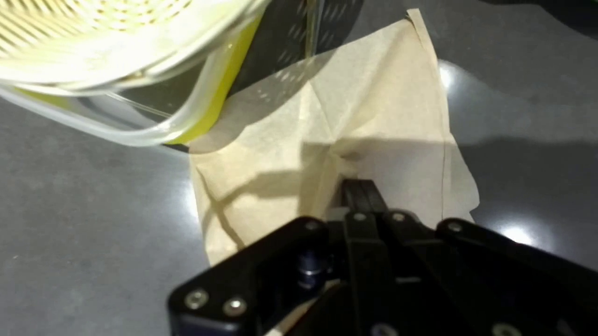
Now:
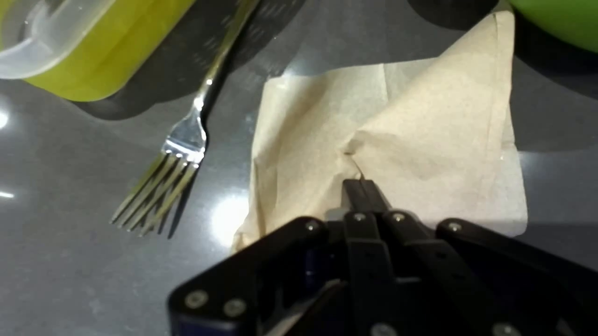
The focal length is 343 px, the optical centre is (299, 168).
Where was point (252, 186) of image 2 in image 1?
hidden
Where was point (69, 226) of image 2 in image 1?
[202, 261]
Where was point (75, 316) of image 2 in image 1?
out of view
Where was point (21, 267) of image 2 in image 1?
hidden
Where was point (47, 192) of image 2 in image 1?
[167, 236]
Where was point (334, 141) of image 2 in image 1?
[429, 127]
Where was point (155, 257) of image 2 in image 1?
hidden
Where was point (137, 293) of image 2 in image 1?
hidden
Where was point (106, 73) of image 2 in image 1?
[214, 111]
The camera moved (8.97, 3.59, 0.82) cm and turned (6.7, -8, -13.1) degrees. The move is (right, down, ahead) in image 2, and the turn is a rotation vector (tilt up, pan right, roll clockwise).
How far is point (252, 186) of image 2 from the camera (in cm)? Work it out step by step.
Same point in image 1: hidden, so can't triangulate
Depth ≈ 18.9 cm
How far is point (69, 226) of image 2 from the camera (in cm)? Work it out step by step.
Same point in image 1: (202, 261)
Lens distortion: small
With the camera's turn undone = (202, 261) rotated by (-6.7, 8, 13.1) degrees = (226, 282)
Disparity in x = 226 - 69 = 157 px
Pixels from centre = 226 - 299 = -73 px
Depth = (focal length * move right - pixels from centre * move ahead) / disparity = (343 * 8.97 - (-73) * 0.82) / 157 = (3076.71 - (-59.86)) / 157 = 3136.57 / 157 = 20.0 cm
